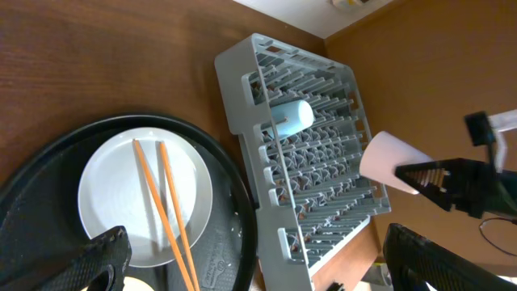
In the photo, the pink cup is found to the right of the gripper.
